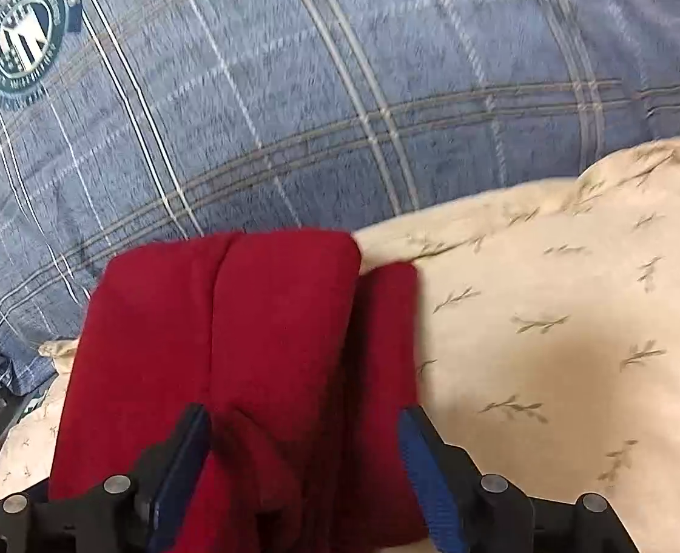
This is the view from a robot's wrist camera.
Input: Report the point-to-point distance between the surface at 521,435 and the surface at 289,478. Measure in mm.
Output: 93 mm
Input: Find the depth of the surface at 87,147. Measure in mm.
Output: 243 mm
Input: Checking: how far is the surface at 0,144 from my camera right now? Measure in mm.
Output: 234 mm
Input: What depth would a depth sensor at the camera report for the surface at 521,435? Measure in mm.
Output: 128 mm
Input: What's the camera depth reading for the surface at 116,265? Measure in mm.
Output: 228 mm
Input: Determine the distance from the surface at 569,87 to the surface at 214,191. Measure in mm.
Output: 264 mm
